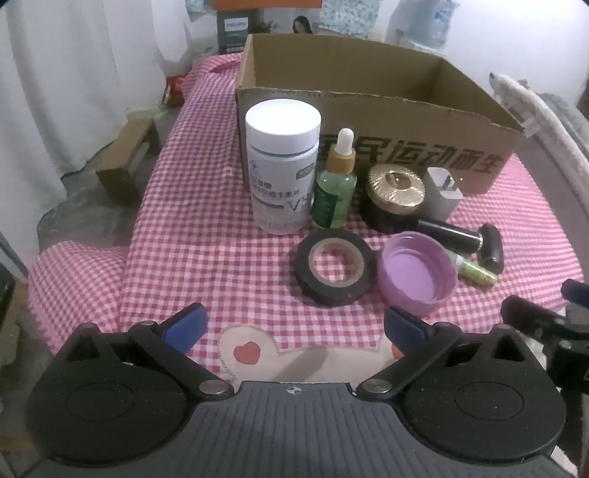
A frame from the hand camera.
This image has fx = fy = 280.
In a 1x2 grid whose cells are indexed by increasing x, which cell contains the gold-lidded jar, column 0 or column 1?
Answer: Column 1.
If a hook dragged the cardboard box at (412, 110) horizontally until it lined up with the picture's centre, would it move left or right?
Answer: Left.
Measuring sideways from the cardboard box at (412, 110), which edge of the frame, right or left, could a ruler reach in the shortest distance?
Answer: Right.
